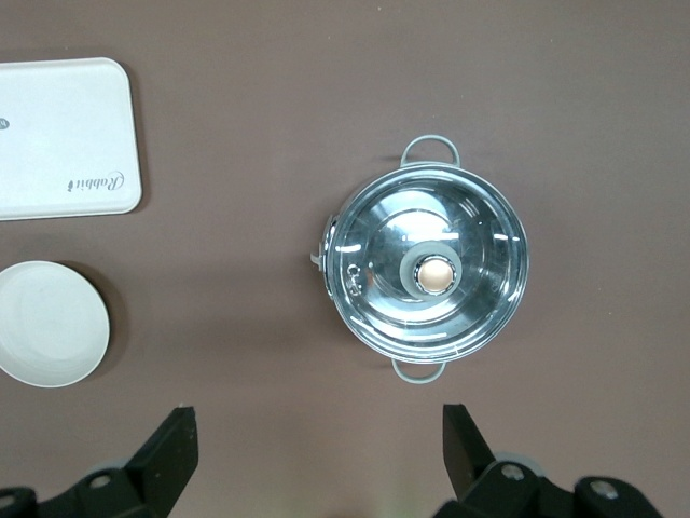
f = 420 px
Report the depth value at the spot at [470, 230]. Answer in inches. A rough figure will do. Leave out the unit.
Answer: 22
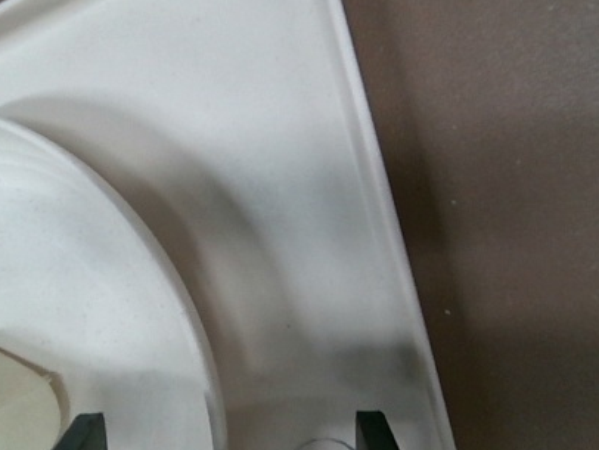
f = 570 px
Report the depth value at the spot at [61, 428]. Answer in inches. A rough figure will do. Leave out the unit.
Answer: 8
